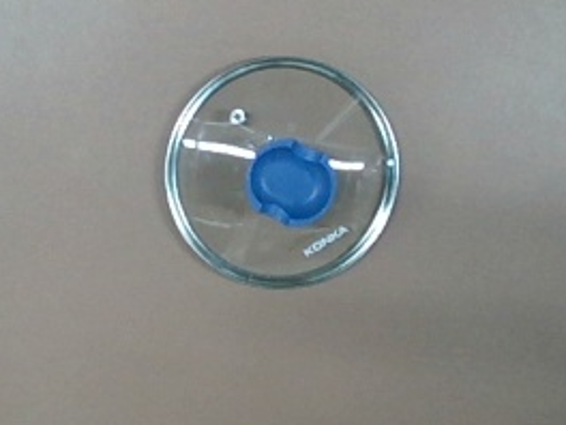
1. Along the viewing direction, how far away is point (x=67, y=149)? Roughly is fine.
60 centimeters
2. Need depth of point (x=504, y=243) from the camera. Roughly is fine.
66 centimeters
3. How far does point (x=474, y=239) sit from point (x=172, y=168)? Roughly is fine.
24 centimeters
